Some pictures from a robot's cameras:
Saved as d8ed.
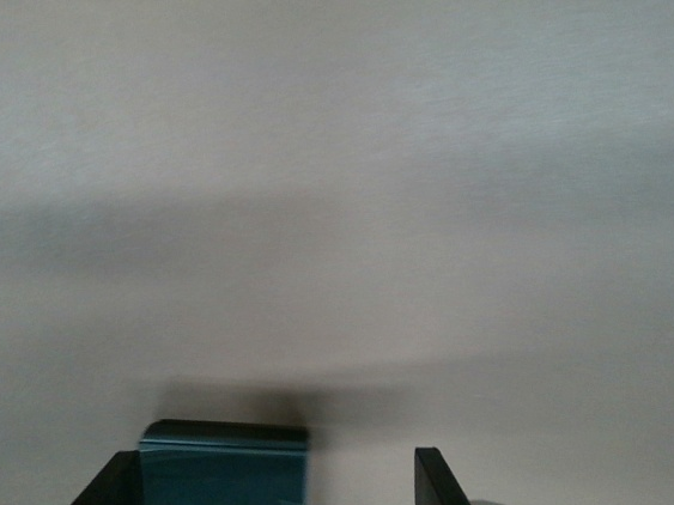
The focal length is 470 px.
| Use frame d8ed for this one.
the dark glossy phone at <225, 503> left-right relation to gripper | left |
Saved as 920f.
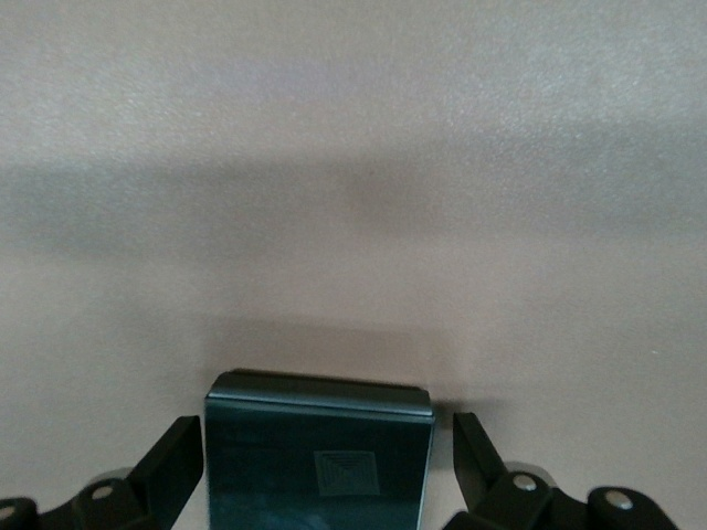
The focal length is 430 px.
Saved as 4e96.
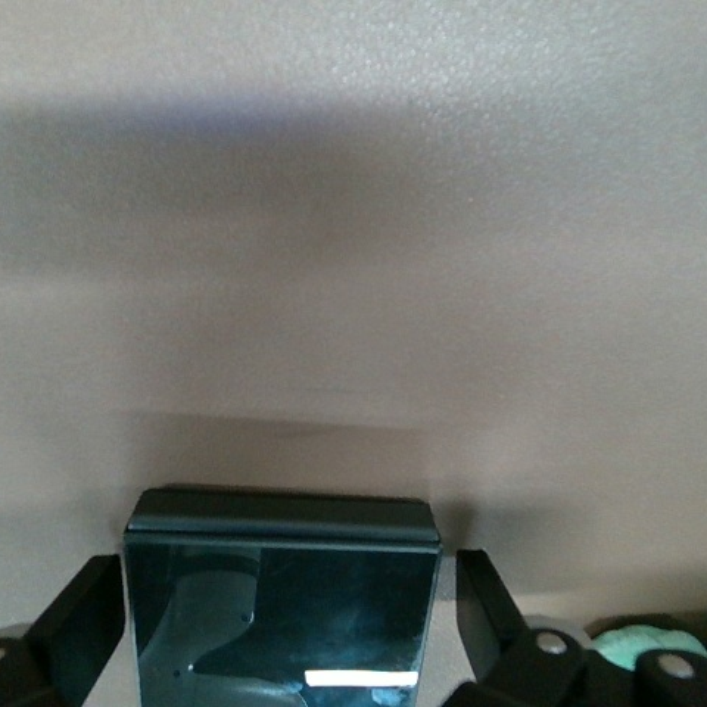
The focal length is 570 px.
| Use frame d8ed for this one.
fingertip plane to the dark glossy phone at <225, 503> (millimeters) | 29 |
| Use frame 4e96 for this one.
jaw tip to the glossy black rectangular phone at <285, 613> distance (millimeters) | 32 |
